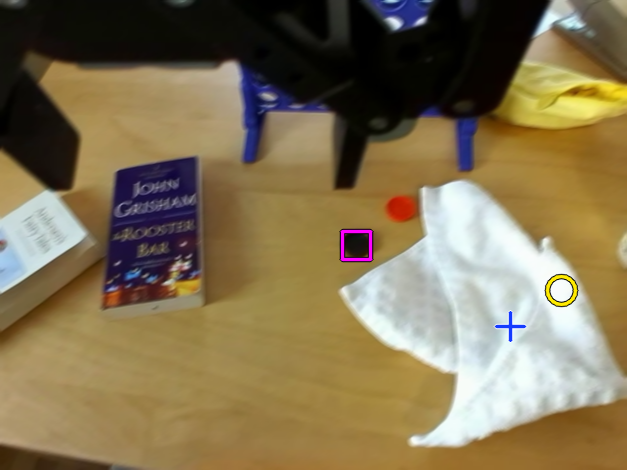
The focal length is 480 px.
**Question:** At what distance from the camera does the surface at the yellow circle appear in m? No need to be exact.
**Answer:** 0.44 meters.

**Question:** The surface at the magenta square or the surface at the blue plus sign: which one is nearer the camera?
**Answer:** The surface at the blue plus sign.

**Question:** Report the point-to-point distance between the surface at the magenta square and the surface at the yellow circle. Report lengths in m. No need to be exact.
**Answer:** 0.20 meters.

